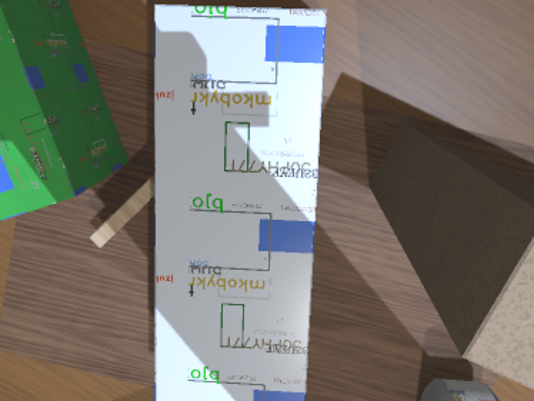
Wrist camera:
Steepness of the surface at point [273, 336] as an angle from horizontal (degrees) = 0
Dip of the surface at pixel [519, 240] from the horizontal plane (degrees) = 90
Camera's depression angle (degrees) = 75
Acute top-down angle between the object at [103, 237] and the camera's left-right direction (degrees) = 44
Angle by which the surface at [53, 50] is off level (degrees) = 90
